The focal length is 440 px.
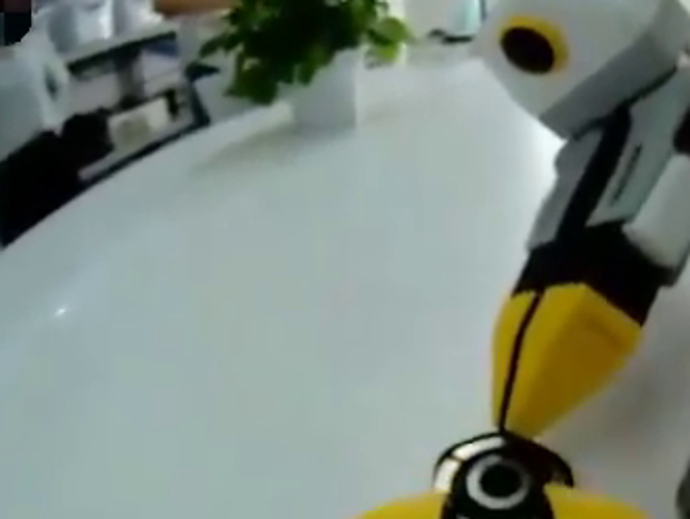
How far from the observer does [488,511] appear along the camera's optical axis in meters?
0.110

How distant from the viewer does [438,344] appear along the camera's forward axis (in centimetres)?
20.9

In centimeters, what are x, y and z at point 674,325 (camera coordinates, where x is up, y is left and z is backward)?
(-3.1, -15.7, -17.1)

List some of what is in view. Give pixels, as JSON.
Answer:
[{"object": "dark band", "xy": [477, 446]}]

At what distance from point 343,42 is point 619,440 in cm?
68.5

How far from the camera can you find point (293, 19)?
641 millimetres

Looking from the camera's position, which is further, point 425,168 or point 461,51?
point 461,51

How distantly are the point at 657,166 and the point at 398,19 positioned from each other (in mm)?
727

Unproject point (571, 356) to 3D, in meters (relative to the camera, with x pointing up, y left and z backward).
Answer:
(-0.027, -0.062, -0.109)

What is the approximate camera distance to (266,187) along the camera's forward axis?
0.513m

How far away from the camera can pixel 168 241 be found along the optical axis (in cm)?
44.1

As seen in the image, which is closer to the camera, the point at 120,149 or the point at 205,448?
the point at 205,448

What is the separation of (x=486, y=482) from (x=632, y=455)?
59 millimetres

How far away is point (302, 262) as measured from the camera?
32.0 cm

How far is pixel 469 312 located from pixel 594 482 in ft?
0.381

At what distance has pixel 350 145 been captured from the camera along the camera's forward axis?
0.599 meters

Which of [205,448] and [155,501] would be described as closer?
[155,501]

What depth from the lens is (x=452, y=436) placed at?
15.9cm
